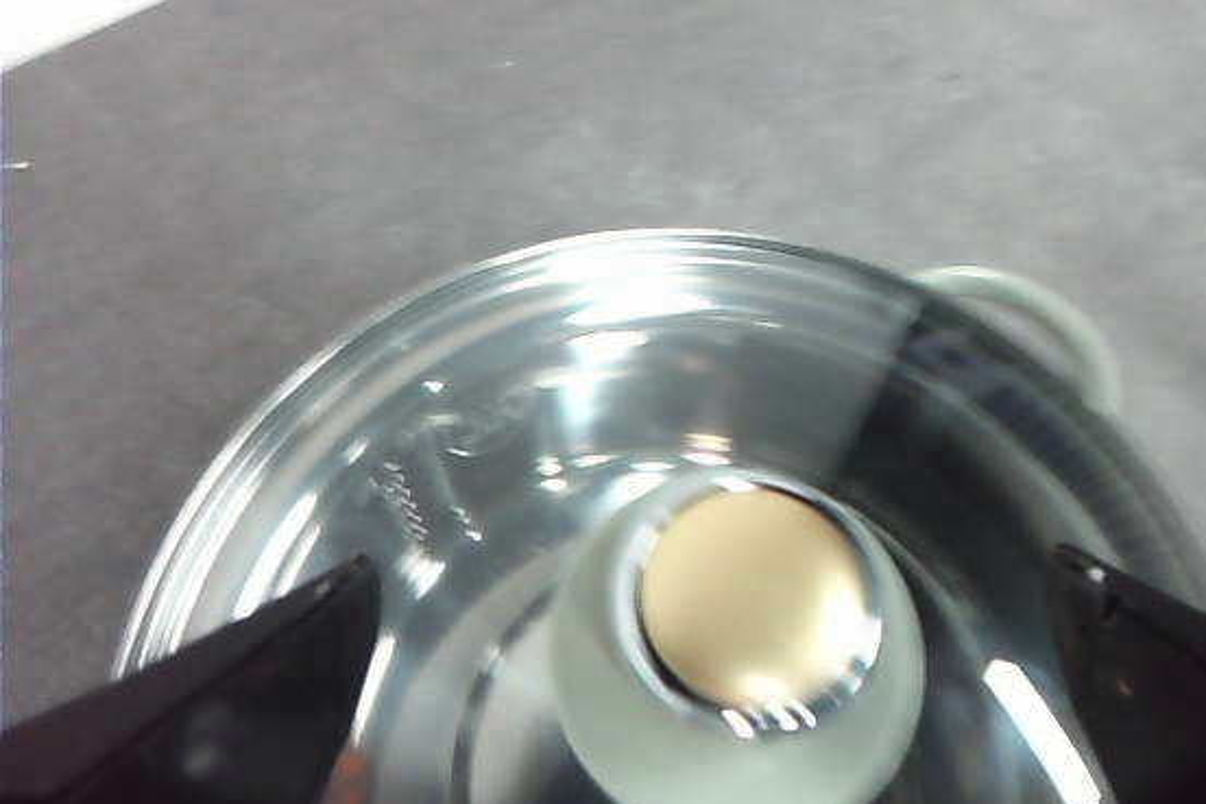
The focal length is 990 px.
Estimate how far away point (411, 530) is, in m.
0.257
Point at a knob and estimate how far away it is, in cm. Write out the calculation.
Location: (740, 678)
Endpoints: (672, 519), (838, 685)
Span in the image = sqrt((838 - 672)**2 + (685 - 519)**2) = 235 px
Actual span ~ 4.0 cm
Depth = focal length * actual span / span in the image = 990 * 4.0 / 235 = 16.9 cm
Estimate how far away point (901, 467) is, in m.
0.294
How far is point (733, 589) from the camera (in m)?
0.172
